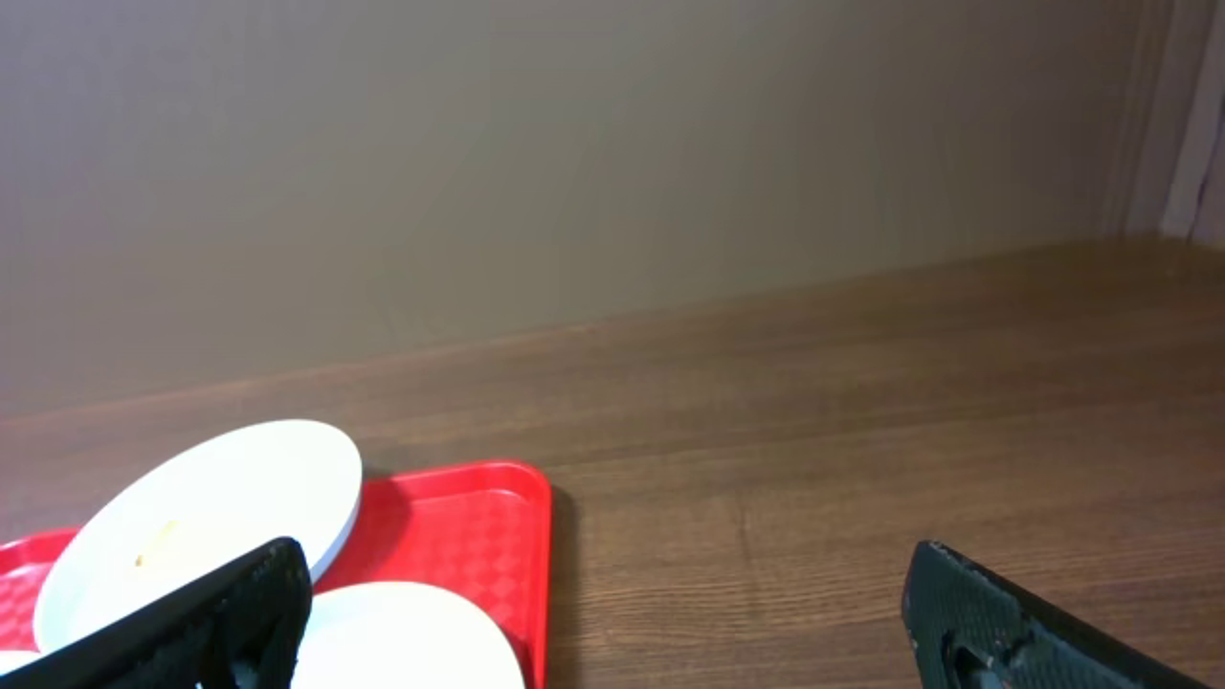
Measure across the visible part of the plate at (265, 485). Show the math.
True size ≈ 18.4 cm
Edges: (54, 565), (361, 481)
Size in pixels = √((361 - 54)² + (565 - 481)²) = 318 px
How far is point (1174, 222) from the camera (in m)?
0.60
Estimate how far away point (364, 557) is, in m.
0.37
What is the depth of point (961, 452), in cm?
37.2
